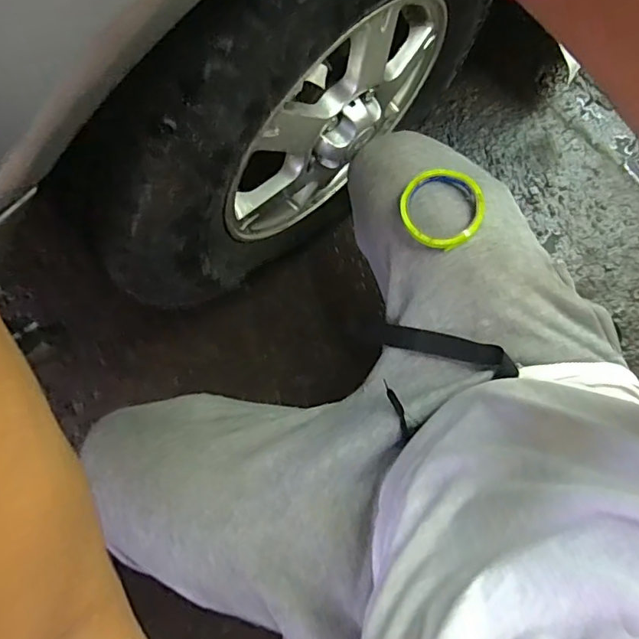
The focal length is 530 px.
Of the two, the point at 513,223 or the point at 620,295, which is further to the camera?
the point at 620,295

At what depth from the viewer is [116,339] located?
95.0cm

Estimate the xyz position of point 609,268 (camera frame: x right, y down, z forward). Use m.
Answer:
(0.517, -0.095, 0.875)

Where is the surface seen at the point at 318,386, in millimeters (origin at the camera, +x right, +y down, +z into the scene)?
(7, 95, 895)

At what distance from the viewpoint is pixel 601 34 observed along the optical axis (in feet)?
0.531

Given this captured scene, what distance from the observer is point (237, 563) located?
1.839 ft

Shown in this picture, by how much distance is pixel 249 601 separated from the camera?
57.3cm

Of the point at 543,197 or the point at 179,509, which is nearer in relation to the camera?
the point at 179,509

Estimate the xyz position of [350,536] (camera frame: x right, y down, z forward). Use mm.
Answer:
(38, 204, 570)

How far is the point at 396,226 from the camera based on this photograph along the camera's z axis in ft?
1.961

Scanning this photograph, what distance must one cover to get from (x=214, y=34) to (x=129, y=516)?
466mm

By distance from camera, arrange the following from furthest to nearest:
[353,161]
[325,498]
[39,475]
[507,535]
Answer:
[353,161] → [325,498] → [507,535] → [39,475]

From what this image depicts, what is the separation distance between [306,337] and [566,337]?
464 millimetres

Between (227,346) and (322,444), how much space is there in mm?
401

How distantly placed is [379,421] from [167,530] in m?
0.226

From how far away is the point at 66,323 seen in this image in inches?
36.99

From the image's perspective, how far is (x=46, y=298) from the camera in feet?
3.092

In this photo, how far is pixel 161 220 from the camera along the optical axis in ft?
1.534

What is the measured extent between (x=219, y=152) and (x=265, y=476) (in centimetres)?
32.8

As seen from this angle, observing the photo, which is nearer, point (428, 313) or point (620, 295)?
point (428, 313)

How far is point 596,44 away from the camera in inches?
6.59

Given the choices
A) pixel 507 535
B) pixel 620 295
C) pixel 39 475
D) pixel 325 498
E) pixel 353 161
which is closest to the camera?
pixel 39 475

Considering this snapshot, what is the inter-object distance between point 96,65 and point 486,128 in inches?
32.39
